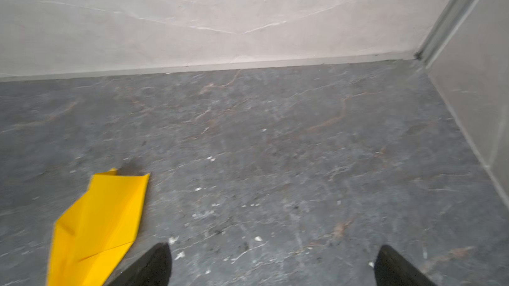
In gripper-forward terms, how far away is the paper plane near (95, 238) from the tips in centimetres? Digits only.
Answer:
14.8
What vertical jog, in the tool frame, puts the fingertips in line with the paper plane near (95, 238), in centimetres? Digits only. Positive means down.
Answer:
17.5
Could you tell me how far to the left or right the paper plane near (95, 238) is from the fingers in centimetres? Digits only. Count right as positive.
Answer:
-25.1
